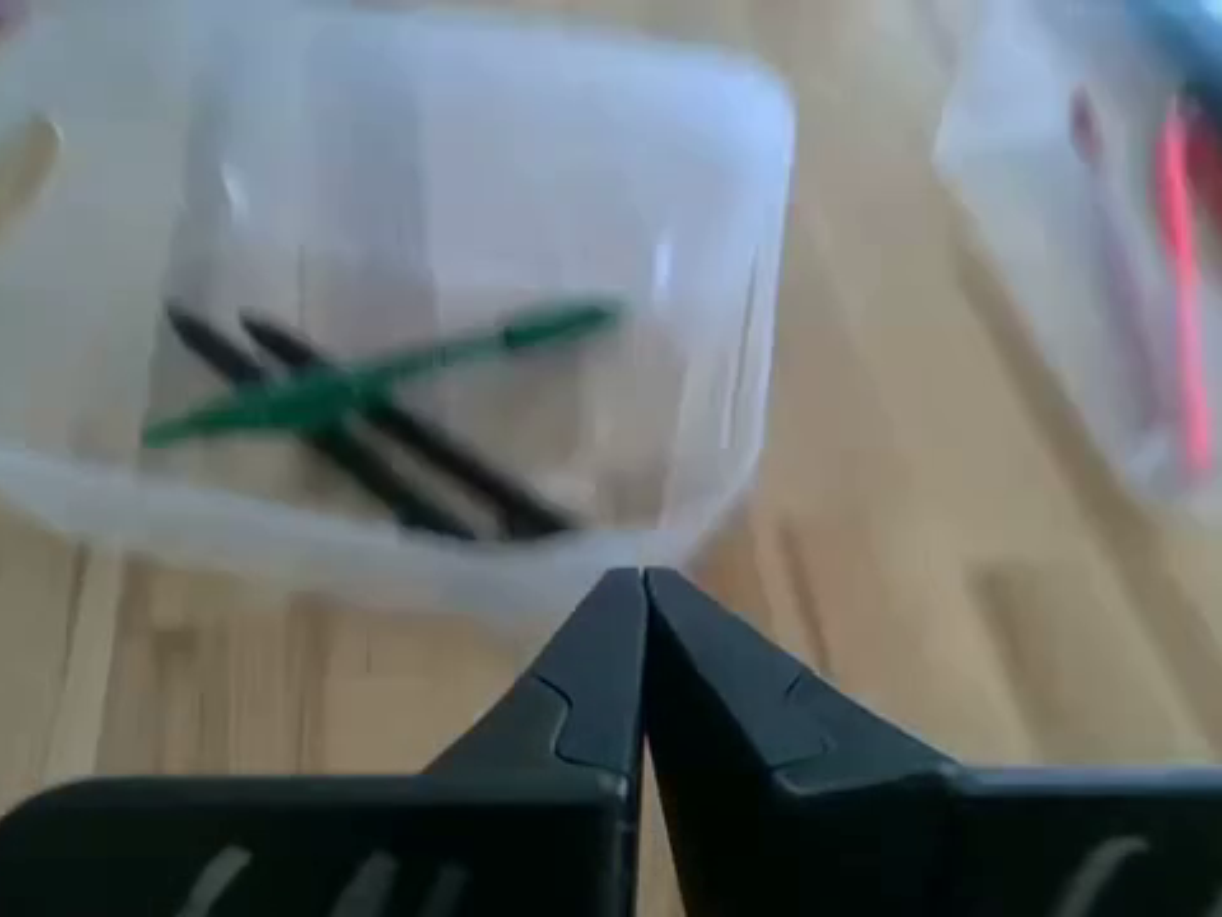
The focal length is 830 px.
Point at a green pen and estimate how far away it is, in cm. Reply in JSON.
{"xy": [296, 406], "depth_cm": 24.0}
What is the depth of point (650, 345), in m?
0.260
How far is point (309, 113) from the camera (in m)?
0.317
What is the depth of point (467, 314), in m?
0.265
